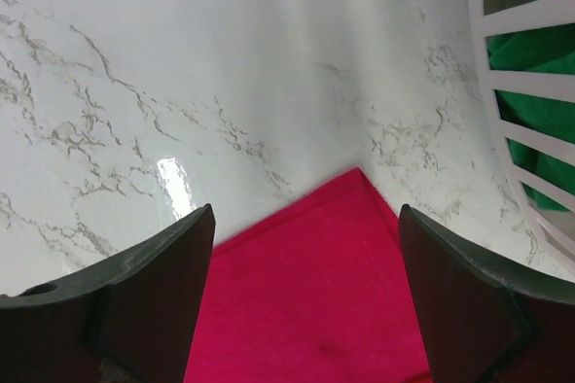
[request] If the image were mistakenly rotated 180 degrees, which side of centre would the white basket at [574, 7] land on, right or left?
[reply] left
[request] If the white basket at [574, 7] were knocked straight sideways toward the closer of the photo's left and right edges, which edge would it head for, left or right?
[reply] right
